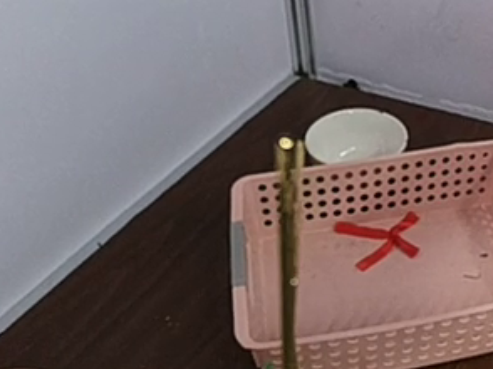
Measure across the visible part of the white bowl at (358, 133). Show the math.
Physical span ≈ 11.9 cm
Edge pixels: (305, 140), (407, 129)
Span in pixels = √((407 − 305)² + (140 − 129)²) = 103 px
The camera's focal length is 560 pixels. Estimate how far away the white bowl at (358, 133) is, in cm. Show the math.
Distance from the camera = focal length × physical span / span in pixels = 560 × 11.9 / 103 = 64.7 cm
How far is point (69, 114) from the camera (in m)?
0.595
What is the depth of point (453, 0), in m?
0.742
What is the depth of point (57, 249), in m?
0.619
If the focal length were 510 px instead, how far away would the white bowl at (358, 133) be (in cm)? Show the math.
Distance from the camera = focal length × physical span / span in pixels = 510 × 11.9 / 103 = 58.9 cm
